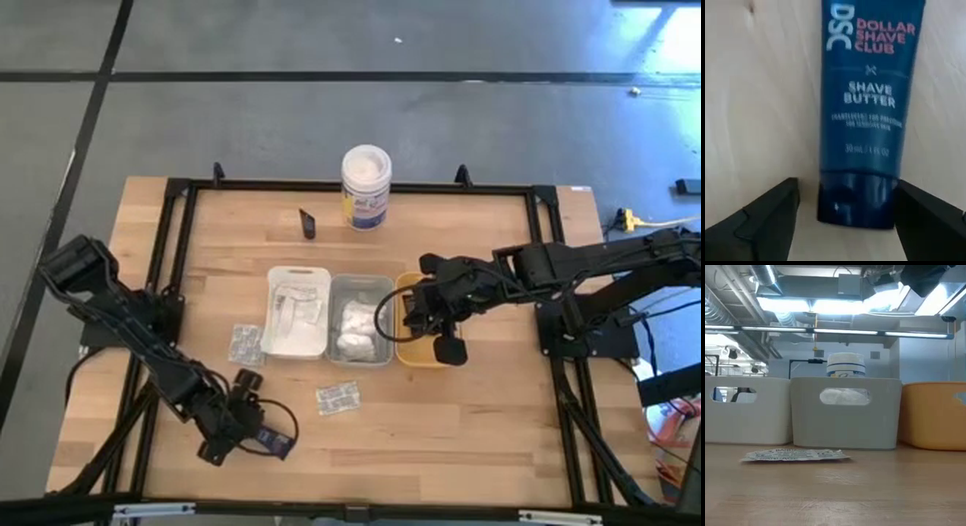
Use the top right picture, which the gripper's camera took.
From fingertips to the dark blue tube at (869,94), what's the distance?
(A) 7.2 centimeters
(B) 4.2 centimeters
B
